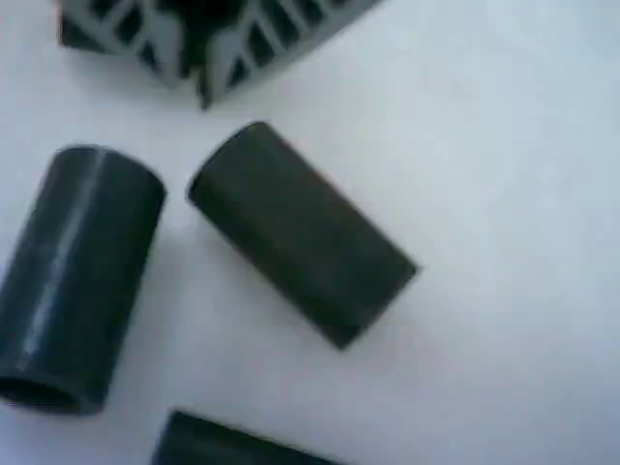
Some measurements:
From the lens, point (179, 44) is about 14.7 centimetres away.
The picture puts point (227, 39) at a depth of 13.9 centimetres.
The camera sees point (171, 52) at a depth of 14.8 centimetres.
